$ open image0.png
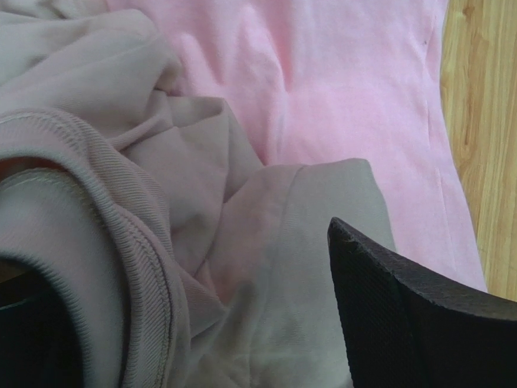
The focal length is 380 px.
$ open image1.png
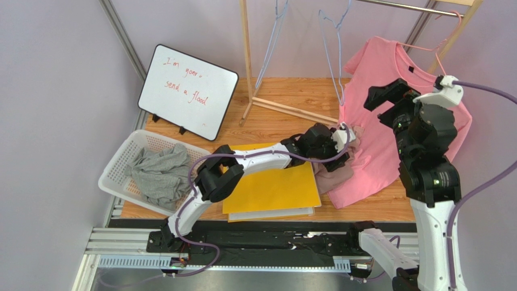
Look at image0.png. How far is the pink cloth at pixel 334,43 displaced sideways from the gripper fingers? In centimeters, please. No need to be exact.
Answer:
6 to the right
